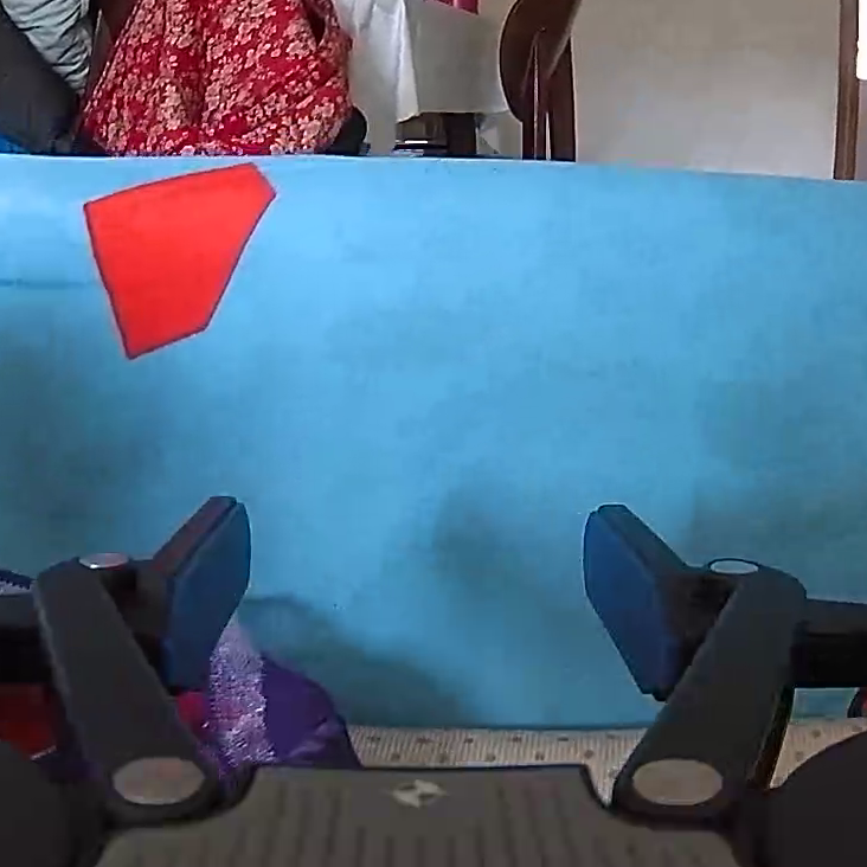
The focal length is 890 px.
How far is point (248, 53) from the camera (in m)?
1.157
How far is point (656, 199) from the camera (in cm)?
25.2
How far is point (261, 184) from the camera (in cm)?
26.8
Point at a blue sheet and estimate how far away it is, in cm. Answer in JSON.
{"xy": [438, 359], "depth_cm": 24.5}
